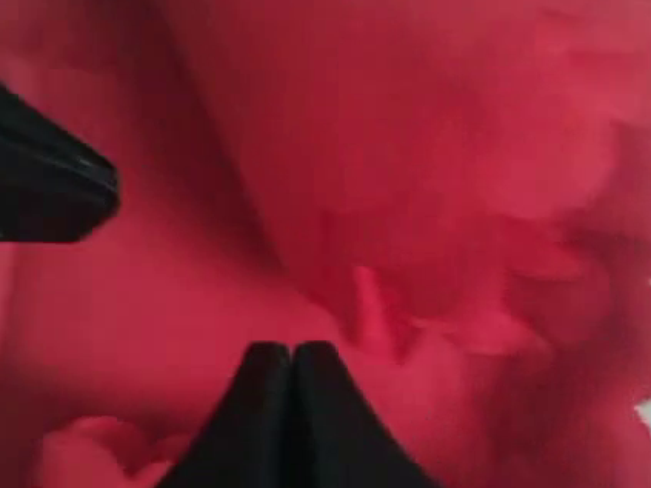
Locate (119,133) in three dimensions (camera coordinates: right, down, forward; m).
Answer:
(-0.069, -0.037, 0.249)

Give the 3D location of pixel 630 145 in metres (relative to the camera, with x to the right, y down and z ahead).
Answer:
(0.101, -0.033, 0.257)

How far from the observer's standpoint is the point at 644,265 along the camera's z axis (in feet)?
0.847

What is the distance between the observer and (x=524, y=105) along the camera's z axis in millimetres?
253

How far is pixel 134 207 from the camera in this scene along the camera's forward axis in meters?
0.245

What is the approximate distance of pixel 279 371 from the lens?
0.105 meters

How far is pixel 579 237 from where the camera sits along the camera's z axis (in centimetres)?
25.8

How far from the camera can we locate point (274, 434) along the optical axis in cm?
9.0

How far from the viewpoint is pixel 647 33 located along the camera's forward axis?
253 millimetres

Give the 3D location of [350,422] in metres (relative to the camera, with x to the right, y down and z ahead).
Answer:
(0.003, 0.021, 0.092)

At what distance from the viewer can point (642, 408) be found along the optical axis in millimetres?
259

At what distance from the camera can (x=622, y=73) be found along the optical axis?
25.4 cm

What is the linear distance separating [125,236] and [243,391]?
15.6cm
